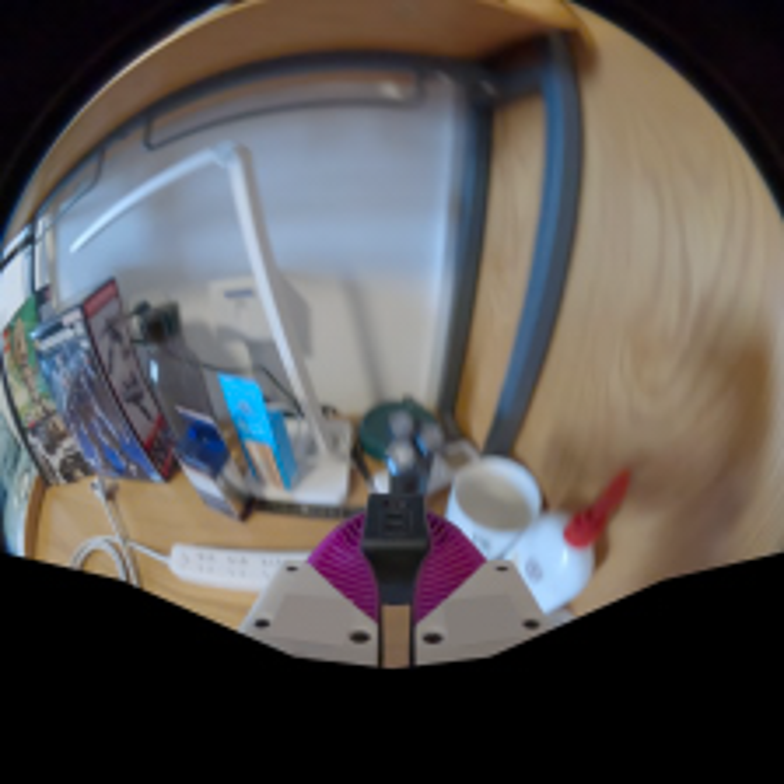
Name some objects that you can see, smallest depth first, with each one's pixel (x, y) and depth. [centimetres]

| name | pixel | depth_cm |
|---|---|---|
| white bottle with red nozzle | [554, 558] | 17.9 |
| white power strip | [197, 565] | 24.8 |
| white mug | [491, 502] | 29.1 |
| blue box | [260, 428] | 29.5 |
| white desk lamp | [323, 463] | 39.0 |
| dark green round container | [376, 435] | 42.8 |

